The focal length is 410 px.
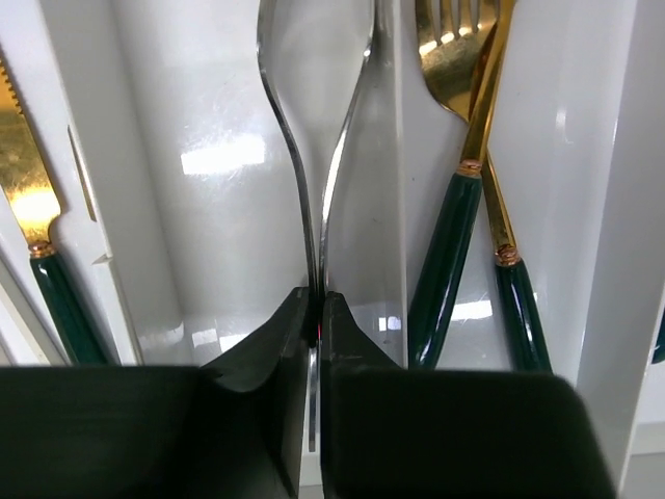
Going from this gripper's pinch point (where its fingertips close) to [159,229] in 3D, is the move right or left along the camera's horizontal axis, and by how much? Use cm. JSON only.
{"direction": "left", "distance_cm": 5.4}

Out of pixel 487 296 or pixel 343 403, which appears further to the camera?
pixel 487 296

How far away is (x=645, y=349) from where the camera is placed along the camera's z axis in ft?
0.433

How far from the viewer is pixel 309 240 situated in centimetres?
14.4

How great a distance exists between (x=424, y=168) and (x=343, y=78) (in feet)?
0.128

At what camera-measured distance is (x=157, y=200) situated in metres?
0.139

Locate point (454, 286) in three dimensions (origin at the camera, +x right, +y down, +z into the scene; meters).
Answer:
(0.042, 0.011, 0.141)

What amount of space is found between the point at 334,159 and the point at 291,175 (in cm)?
1.5

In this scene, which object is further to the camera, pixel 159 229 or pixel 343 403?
pixel 159 229

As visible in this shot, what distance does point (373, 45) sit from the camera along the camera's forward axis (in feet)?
0.399

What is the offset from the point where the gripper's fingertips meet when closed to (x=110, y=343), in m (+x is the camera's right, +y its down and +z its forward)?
(-0.082, 0.019, 0.011)

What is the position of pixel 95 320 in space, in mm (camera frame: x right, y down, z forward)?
(-92, 26, 156)

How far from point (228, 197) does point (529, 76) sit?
4.14 inches

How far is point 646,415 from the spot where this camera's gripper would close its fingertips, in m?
0.158

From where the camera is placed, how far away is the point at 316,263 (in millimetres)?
145

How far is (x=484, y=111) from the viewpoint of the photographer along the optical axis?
126mm

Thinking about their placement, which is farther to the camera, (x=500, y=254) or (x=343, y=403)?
(x=500, y=254)

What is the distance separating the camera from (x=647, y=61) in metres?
0.123

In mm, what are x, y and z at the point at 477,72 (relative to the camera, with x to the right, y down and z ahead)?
(44, -55, 123)

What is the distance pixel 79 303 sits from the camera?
15.2 centimetres

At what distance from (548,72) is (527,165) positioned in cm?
2.9

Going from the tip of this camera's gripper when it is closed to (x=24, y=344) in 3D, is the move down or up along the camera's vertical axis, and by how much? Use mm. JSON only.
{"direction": "down", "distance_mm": 20}

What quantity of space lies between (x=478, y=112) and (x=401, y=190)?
1.57 inches

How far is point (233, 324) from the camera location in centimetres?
15.7

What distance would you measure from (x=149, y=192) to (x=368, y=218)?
2.91 inches
